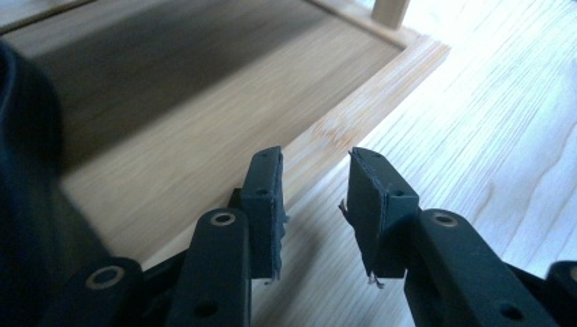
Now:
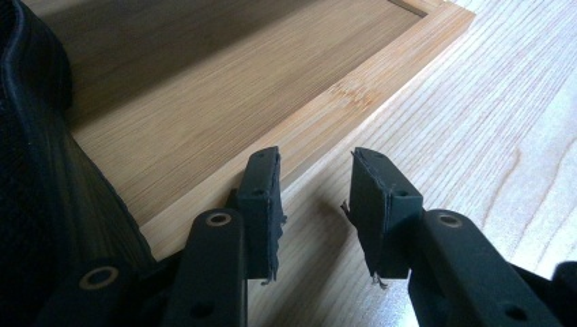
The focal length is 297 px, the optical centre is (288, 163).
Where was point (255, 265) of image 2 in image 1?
on the gripper
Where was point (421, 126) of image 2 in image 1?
[399, 161]
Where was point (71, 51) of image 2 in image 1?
[62, 93]
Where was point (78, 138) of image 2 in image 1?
[67, 184]
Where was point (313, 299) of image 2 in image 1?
out of view
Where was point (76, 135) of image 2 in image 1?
[66, 181]
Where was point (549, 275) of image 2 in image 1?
hidden
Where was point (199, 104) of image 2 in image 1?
[185, 145]
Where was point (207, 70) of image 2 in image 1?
[193, 110]
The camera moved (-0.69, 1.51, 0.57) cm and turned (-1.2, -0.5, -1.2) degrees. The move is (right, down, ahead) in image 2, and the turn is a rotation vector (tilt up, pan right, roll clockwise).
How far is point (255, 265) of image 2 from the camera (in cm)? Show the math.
In image 1: it moves with the camera, so can't triangulate
Depth by eye ≈ 7.8 cm
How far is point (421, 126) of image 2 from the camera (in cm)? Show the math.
In image 1: (399, 161)
Lens distortion: small
Without the rotation = (399, 161) rotated by (1.2, 0.5, 1.2) degrees = (402, 157)
Parallax in y = 157 - 126 = 31 px
Pixels from centre = 157 - 163 = -6 px
Depth = (focal length × move down - pixels from centre × move ahead) / parallax = (297 × 1.51 - (-6) × 0.57) / 31 = (448.47 - (-3.42)) / 31 = 451.89 / 31 = 14.6 cm
